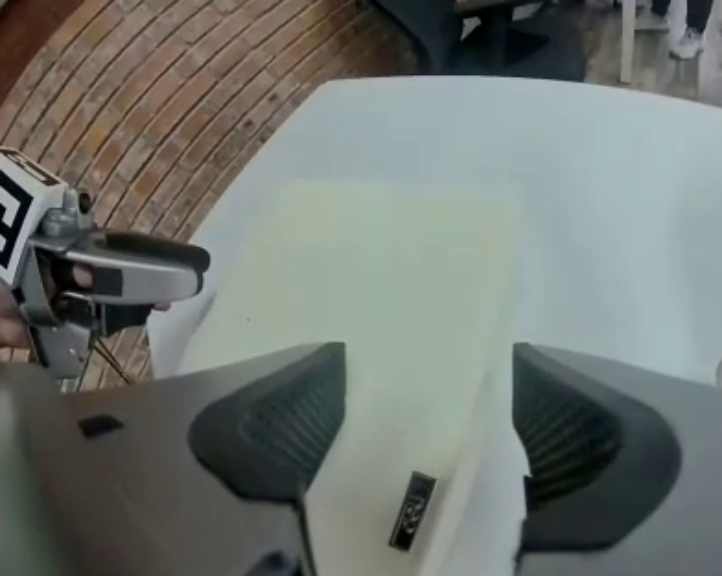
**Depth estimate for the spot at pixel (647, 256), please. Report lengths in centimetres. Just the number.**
13.2

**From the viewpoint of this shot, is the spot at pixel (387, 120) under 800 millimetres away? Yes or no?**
yes

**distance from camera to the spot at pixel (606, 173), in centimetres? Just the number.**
15.9

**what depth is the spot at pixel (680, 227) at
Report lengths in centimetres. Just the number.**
11.8

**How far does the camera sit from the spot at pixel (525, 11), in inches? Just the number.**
41.8

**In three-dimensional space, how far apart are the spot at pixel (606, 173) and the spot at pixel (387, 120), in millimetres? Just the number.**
287

